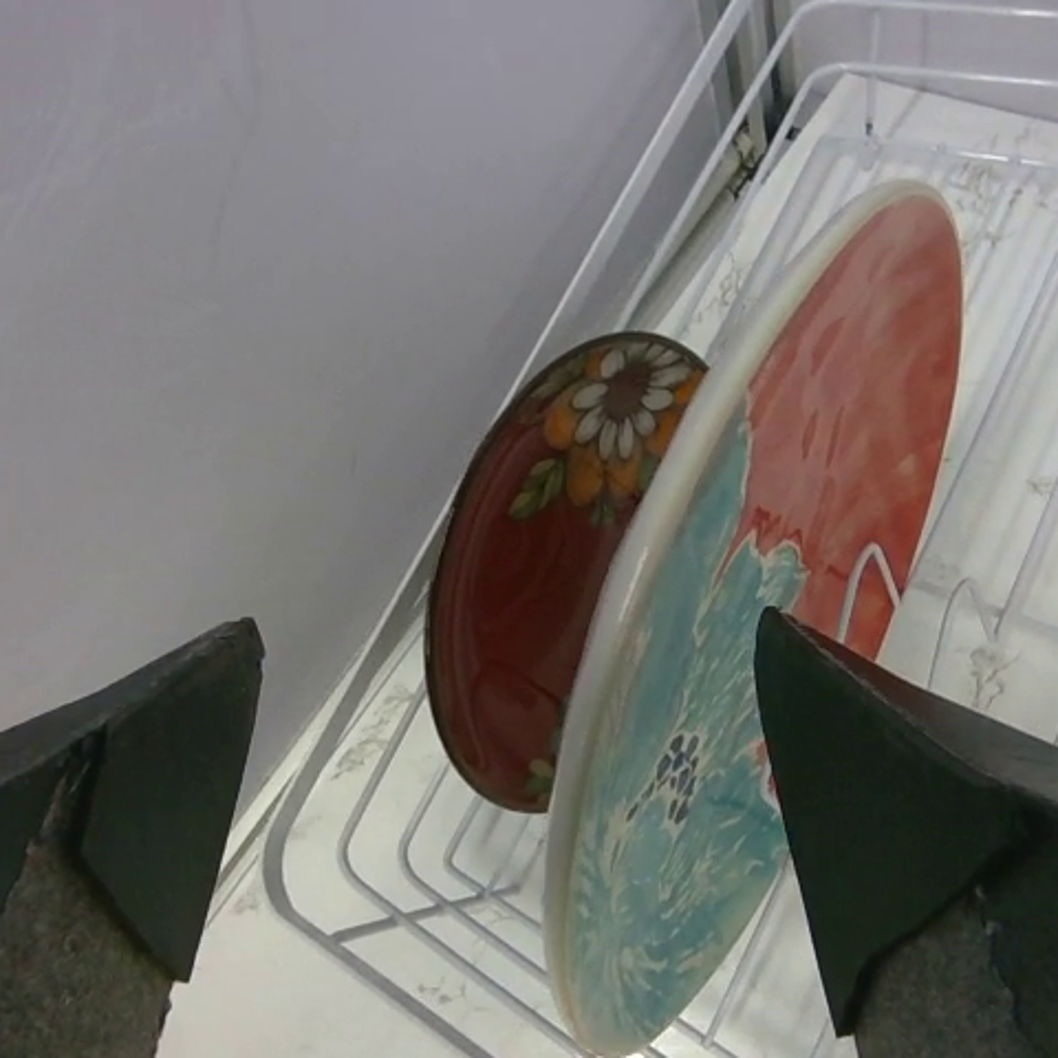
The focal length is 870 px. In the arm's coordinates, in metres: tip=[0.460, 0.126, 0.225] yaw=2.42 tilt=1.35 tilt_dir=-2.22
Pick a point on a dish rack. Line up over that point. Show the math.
Dish rack: pixel (1054, 607)
Spot straight below the gripper: (688, 807)
Offset right in the image ~ 0.138 m
Offset up in the image ~ 0.061 m
Image right, in the arm's axes = (cos(yaw), sin(yaw)) = (cos(2.42), sin(2.42)) = (-0.751, 0.661)
Image up, in the arm's axes = (-sin(yaw), cos(yaw)) = (-0.661, -0.751)
Move = offset right * image right + offset up * image up = 0.138 * (-0.751, 0.661) + 0.061 * (-0.661, -0.751) = (-0.144, 0.045) m
New position = tip + move = (0.460, 0.126) + (-0.144, 0.045) = (0.316, 0.171) m
Distance to move = sqrt((-0.144)**2 + 0.045**2) = 0.151 m
Lined up to begin with (within 0.02 m)? 0.151 >= 0.02, so no
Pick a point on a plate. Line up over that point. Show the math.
Plate: pixel (558, 474)
Spot straight below the gripper: (688, 807)
Offset right in the image ~ -0.014 m
Offset up in the image ~ 0.085 m
Image right, in the arm's axes = (cos(yaw), sin(yaw)) = (cos(2.42), sin(2.42)) = (-0.751, 0.661)
Image up, in the arm's axes = (-sin(yaw), cos(yaw)) = (-0.661, -0.751)
Move = offset right * image right + offset up * image up = -0.014 * (-0.751, 0.661) + 0.085 * (-0.661, -0.751) = (-0.046, -0.073) m
New position = tip + move = (0.460, 0.126) + (-0.046, -0.073) = (0.414, 0.053) m
Distance to move = sqrt((-0.046)**2 + (-0.073)**2) = 0.086 m
Lined up to begin with (within 0.02 m)? 0.086 >= 0.02, so no
